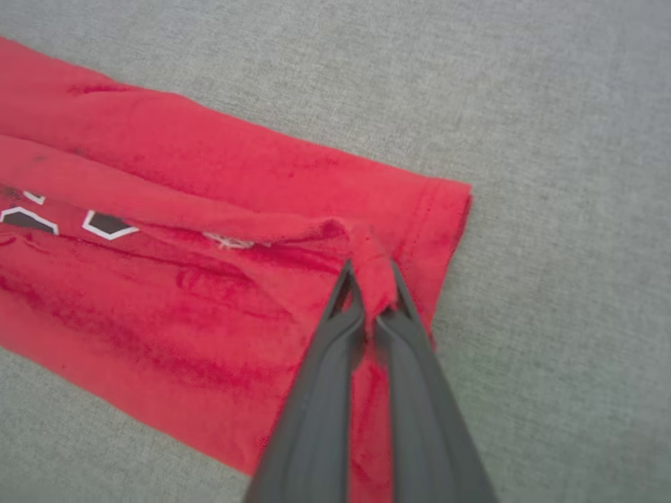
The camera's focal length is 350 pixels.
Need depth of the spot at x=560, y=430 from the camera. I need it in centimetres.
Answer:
Its depth is about 12.1 cm.
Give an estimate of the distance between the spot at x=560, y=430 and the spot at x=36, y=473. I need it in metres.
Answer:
Somewhere around 0.228 m.
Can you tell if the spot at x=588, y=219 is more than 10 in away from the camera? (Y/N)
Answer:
N
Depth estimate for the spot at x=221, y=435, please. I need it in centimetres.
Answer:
About 13.8 cm.
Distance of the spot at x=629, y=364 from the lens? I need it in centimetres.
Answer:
Roughly 12.1 cm from the viewpoint.
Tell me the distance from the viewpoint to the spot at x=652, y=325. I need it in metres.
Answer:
Estimated at 0.123 m.
